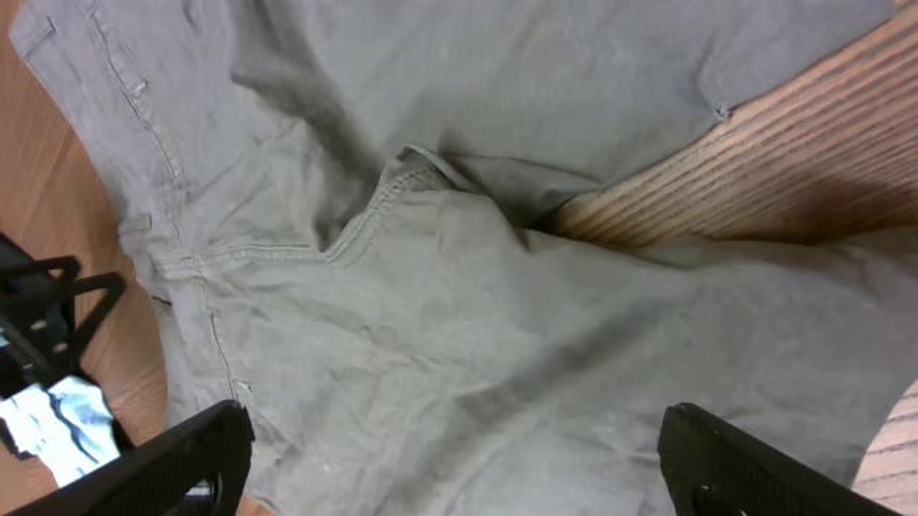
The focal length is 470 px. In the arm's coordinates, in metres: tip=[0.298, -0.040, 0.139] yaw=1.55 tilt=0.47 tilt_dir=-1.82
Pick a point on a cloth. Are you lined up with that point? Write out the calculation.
Cloth: at (456, 353)
Going straight down, the gripper lands at: (592, 245)
Offset right in the image ≈ -0.069 m
Offset up in the image ≈ -0.074 m
Image right, in the arm's axes = (cos(yaw), sin(yaw)) = (cos(1.55), sin(1.55)) = (0.021, 1.000)
Image up, in the arm's axes = (-sin(yaw), cos(yaw)) = (-1.000, 0.021)
Move = offset right · image right + offset up · image up = -0.069 · (0.021, 1.000) + (-0.074) · (-1.000, 0.021) = (0.073, -0.071) m
Target = tip + move = (0.298, -0.040) + (0.073, -0.071) = (0.371, -0.111) m
Length of the move = √(0.073² + (-0.071)²) = 0.102 m
Lined up (within 0.02 m)? 0.102 ≥ 0.02, so no
